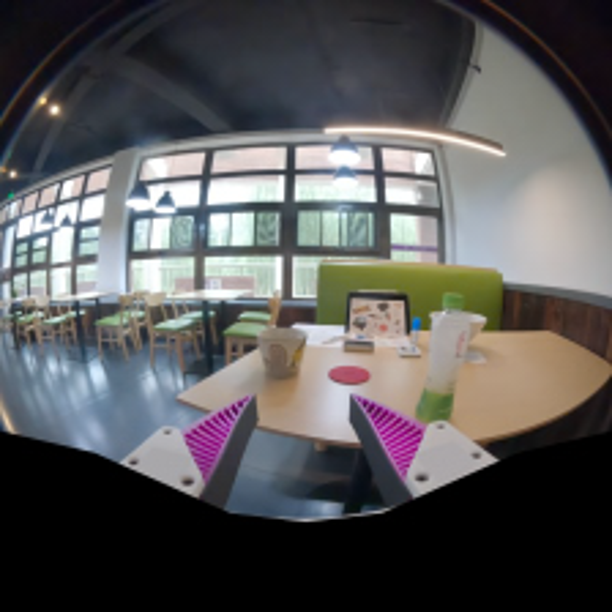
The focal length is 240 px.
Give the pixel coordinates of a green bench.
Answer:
(411, 288)

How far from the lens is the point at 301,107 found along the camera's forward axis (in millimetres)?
2227

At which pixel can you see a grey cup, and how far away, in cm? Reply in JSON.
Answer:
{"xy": [282, 353], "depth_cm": 44.9}

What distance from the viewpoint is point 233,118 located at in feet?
7.73

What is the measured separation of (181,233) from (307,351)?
3.24 m

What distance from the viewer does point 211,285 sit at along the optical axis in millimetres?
3199

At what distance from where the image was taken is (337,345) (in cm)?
70.7

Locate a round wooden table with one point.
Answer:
[520,383]

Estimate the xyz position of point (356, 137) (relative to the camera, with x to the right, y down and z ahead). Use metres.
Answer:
(0.670, -2.238, 2.574)

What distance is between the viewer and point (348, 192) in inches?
112.57

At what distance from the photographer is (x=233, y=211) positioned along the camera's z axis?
3.03 m

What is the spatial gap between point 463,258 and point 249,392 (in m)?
2.63

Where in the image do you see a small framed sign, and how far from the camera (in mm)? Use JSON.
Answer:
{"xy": [378, 315], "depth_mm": 838}

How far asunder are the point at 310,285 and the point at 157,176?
3.12 metres

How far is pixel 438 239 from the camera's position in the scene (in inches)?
105.86

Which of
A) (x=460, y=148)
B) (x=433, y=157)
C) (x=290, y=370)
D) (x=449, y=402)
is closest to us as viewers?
(x=449, y=402)

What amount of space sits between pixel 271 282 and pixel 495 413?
3.01 meters

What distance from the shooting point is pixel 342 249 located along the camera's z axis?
294.8 cm

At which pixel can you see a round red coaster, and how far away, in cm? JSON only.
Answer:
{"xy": [351, 375], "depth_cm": 47.4}

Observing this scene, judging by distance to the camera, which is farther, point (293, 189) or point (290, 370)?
point (293, 189)

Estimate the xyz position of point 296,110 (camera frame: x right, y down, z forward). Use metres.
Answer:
(-0.128, -2.482, 2.284)

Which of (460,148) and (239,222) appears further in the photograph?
(239,222)
